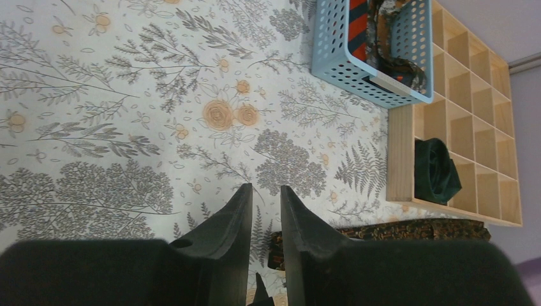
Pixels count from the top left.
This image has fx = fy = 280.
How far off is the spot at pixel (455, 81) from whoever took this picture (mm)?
625 mm.

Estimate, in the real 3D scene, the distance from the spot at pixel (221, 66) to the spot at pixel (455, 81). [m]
0.560 m.

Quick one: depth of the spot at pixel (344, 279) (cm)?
4.1 cm.

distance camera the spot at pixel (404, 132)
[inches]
19.2 in.

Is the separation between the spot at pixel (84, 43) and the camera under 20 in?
Yes.

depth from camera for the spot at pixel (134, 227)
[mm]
280 mm.

